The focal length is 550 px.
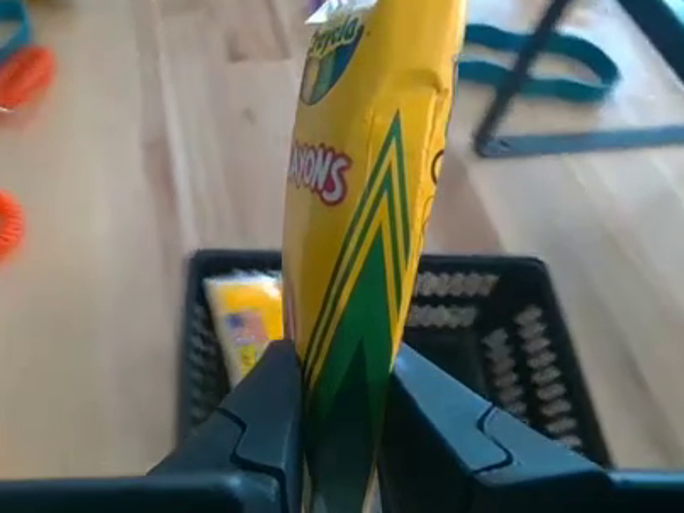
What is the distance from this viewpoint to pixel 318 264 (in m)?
0.086

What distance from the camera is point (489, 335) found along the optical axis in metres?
0.270

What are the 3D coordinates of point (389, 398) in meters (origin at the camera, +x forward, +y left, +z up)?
(0.086, -0.007, -0.022)

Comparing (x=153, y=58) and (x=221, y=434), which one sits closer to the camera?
(x=221, y=434)

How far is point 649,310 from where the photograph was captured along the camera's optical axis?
31.4cm

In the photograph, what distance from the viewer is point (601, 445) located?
20.8 cm

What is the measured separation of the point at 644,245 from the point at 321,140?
12.14 inches

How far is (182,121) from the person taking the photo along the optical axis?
32.5 centimetres

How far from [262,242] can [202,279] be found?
0.080 meters

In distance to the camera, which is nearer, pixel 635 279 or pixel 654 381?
pixel 654 381

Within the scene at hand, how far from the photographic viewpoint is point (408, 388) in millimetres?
82

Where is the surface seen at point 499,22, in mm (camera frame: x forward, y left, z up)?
(438, -121, 181)

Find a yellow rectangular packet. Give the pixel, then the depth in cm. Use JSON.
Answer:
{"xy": [370, 214], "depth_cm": 7.9}

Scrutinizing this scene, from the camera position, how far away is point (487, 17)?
43.9cm

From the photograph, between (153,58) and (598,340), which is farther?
(153,58)

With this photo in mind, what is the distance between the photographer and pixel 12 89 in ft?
1.010

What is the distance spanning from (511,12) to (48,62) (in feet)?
1.135

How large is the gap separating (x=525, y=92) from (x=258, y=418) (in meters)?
0.379
